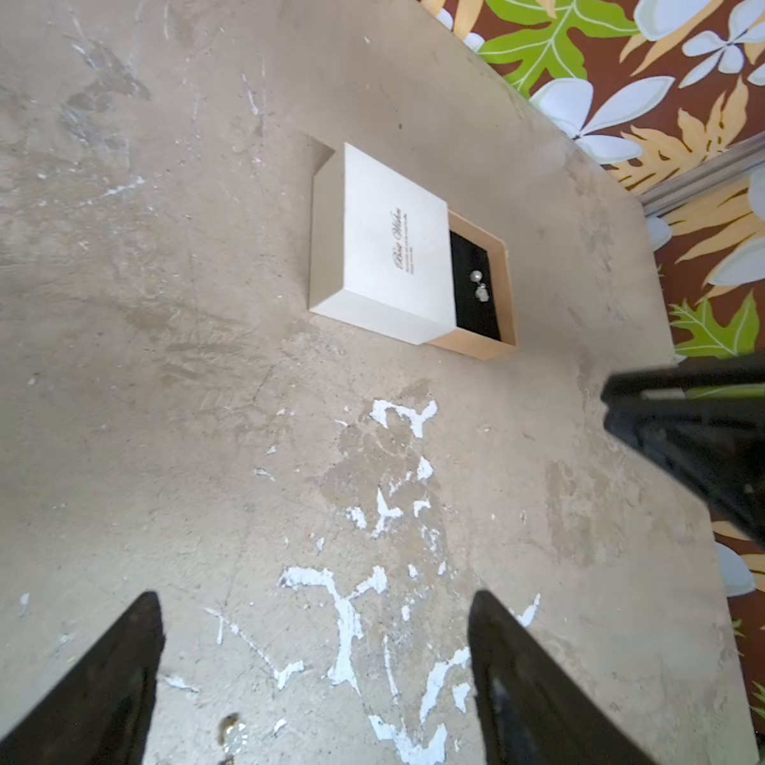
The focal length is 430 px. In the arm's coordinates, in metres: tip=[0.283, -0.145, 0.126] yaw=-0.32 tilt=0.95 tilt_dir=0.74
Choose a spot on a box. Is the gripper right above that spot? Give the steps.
Box: pixel (379, 234)
Spot straight below the gripper: (172, 575)
Offset right in the image: about 0.092 m
Offset up in the image: about 0.172 m
Image right, in the arm's axes = (cos(yaw), sin(yaw)) = (cos(-0.32), sin(-0.32)) = (0.949, -0.315)
Image up, in the arm's axes = (-sin(yaw), cos(yaw)) = (0.315, 0.949)
Move = offset right * image right + offset up * image up = 0.092 * (0.949, -0.315) + 0.172 * (0.315, 0.949) = (0.141, 0.134) m
New position = tip + move = (0.283, -0.145) + (0.141, 0.134) = (0.424, -0.011) m
Distance to move = sqrt(0.141^2 + 0.134^2) = 0.195 m
Lined up (within 0.02 m)? 0.195 >= 0.02, so no
